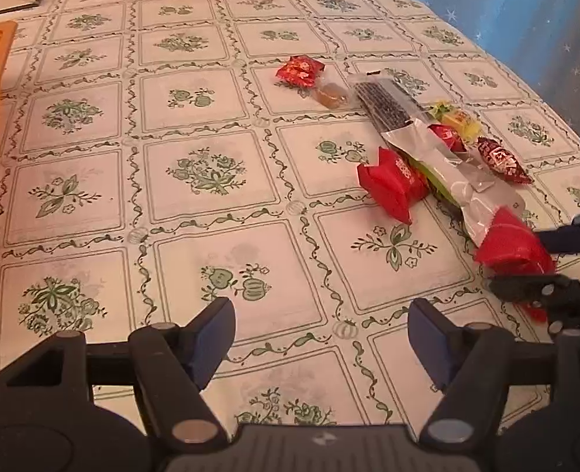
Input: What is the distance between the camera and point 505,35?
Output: around 894 millimetres
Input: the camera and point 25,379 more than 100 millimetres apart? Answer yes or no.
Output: no
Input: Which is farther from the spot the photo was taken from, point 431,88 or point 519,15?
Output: point 519,15
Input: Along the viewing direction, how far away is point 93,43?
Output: around 383 millimetres
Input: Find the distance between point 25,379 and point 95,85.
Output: around 331 millimetres
